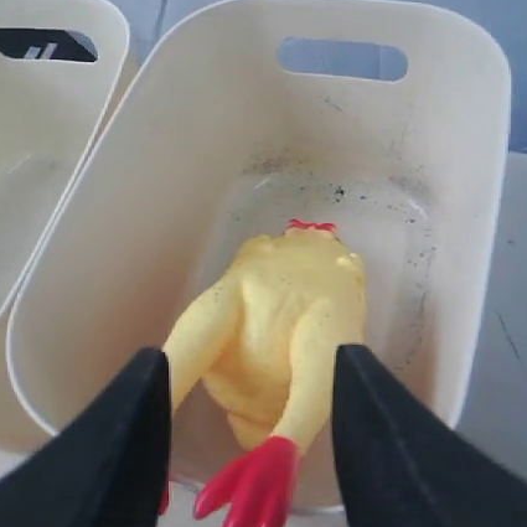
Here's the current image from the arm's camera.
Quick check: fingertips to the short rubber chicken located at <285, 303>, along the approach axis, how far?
0.152 metres.
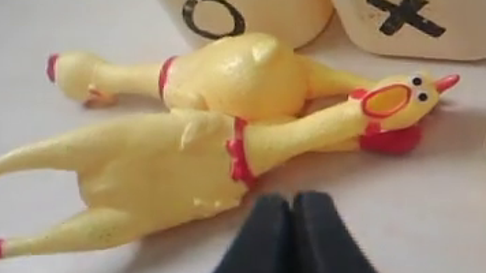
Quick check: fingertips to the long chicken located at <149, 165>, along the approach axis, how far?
0.315 metres.
